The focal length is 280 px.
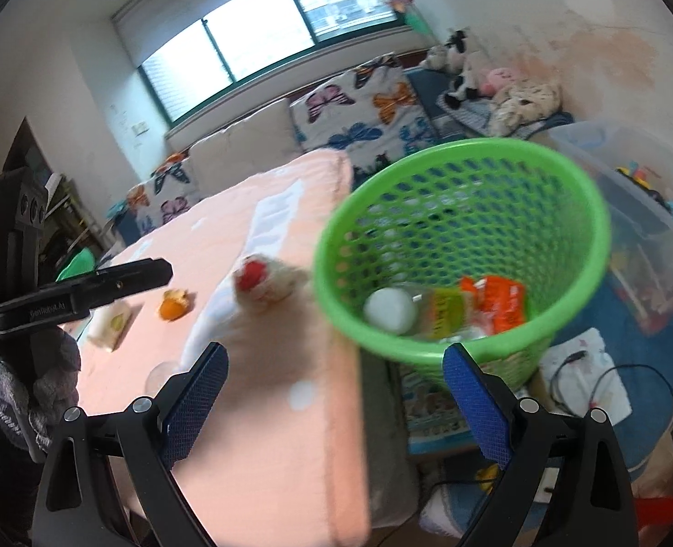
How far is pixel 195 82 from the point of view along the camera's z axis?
1.684m

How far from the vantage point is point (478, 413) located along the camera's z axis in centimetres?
7.6

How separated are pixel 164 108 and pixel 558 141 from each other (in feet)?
8.497

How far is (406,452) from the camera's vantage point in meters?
0.319

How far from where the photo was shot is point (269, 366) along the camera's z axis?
0.731 ft

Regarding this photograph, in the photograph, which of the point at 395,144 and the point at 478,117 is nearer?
the point at 478,117

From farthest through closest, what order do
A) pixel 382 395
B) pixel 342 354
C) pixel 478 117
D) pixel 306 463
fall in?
pixel 478 117, pixel 382 395, pixel 342 354, pixel 306 463

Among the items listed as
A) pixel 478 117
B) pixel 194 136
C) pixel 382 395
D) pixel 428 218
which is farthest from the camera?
pixel 194 136

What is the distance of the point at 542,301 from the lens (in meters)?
0.307

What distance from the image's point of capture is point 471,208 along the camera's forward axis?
33.2 cm

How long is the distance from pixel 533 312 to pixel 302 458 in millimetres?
358

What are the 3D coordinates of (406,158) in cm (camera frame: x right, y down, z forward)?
(8.6, -14.0, 31.8)

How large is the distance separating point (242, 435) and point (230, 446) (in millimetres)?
14

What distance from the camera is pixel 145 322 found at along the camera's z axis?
0.363 metres

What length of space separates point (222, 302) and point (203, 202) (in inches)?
19.17

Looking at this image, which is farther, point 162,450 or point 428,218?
point 428,218

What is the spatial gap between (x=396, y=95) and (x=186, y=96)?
5.882 ft

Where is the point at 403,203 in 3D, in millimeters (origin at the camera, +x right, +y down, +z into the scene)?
(84, -87, 340)

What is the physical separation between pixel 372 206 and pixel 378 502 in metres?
0.304

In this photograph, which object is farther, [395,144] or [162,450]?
[395,144]

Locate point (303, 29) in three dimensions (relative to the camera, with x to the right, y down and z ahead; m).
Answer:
(-0.239, -1.777, 1.476)

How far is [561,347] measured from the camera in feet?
1.217

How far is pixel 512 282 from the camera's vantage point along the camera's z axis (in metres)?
0.350
